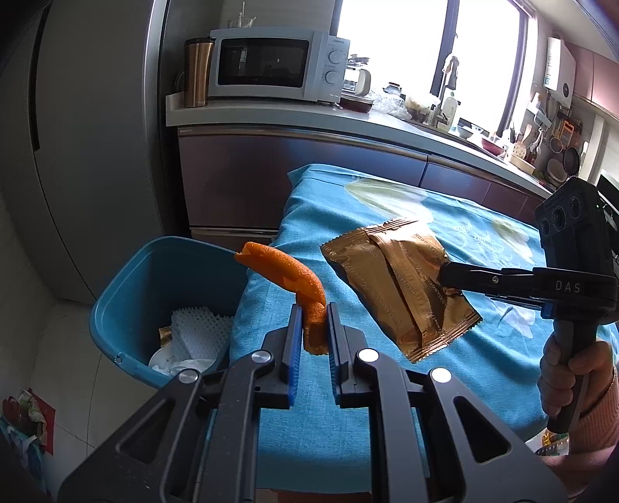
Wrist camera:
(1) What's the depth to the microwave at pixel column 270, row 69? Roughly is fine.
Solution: 58 cm.
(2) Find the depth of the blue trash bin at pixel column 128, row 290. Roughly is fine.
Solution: 26 cm.
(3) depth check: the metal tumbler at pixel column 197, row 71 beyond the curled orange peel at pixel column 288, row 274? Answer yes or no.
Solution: Yes.
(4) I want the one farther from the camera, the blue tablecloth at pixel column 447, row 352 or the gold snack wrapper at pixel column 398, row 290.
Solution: The blue tablecloth.
